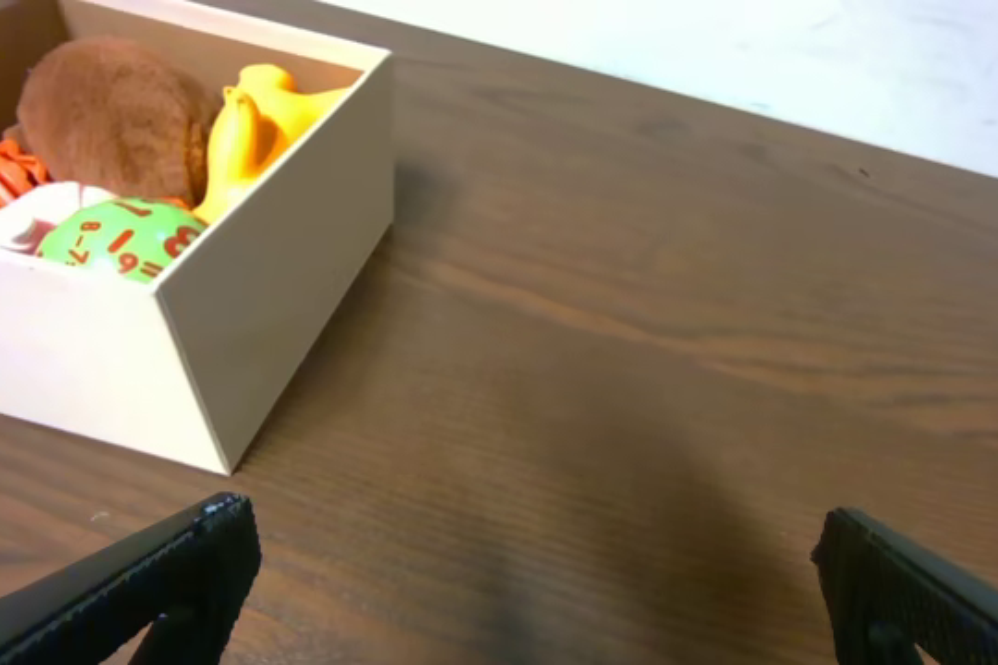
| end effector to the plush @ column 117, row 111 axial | 20.9 cm |
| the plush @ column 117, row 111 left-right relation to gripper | left |
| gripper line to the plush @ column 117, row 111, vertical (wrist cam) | up 5.0 cm |
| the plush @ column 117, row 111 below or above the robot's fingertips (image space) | above |
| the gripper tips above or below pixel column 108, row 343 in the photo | below |
